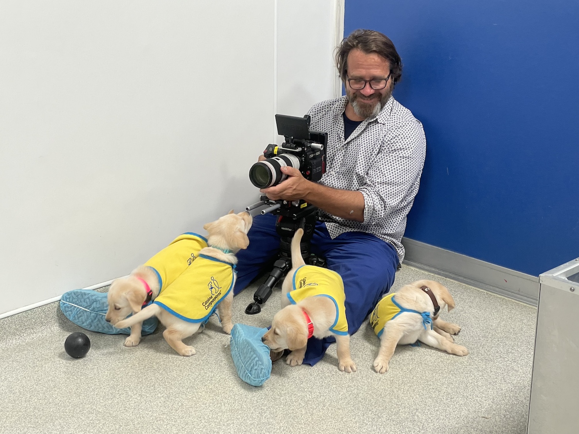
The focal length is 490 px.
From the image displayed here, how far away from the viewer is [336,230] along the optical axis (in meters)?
2.21

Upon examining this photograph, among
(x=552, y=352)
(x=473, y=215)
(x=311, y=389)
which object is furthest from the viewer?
(x=473, y=215)

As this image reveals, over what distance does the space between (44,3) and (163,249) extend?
1042 mm

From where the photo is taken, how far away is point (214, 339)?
6.03ft

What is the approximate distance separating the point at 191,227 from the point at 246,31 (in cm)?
94

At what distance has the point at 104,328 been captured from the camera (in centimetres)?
183

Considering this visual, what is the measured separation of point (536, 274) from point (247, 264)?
1.24 metres

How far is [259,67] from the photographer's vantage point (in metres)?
2.35

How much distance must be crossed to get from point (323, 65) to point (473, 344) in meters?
1.62

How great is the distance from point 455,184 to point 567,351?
126 cm

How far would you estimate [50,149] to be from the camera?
1766 millimetres

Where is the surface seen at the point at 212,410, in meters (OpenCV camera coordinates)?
(-0.23, 0.59, 1.48)

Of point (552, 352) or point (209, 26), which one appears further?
point (209, 26)

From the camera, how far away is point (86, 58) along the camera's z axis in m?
1.79

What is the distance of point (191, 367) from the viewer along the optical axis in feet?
5.49

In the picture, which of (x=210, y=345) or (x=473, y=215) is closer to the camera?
(x=210, y=345)

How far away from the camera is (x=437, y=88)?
221cm

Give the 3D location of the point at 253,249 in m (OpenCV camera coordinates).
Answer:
(-0.17, 0.15, 2.21)

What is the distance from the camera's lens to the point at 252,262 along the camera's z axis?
2217mm

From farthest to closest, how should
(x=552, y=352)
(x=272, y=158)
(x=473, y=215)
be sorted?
(x=473, y=215) → (x=272, y=158) → (x=552, y=352)

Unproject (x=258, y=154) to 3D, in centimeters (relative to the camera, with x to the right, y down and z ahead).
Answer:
(-16, -32, 249)

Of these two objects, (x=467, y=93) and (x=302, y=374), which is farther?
(x=467, y=93)

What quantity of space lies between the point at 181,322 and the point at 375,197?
938mm
